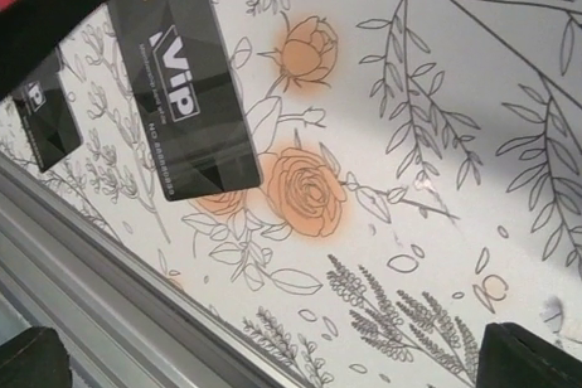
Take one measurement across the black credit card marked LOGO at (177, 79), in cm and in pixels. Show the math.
Real size ≈ 3.0 cm
Edges: (163, 31), (188, 117)
Apparent size = √((188 - 163)² + (117 - 31)²) = 90 px
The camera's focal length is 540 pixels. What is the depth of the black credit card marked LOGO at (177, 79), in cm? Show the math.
Distance = focal length × real size / apparent size = 540 × 3.0 / 90 = 18.0 cm
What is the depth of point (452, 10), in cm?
11.4
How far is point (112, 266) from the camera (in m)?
0.248
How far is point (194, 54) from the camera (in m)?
0.173
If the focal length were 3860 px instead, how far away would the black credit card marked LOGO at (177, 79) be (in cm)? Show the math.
Distance = focal length × real size / apparent size = 3860 × 3.0 / 90 = 128.7 cm
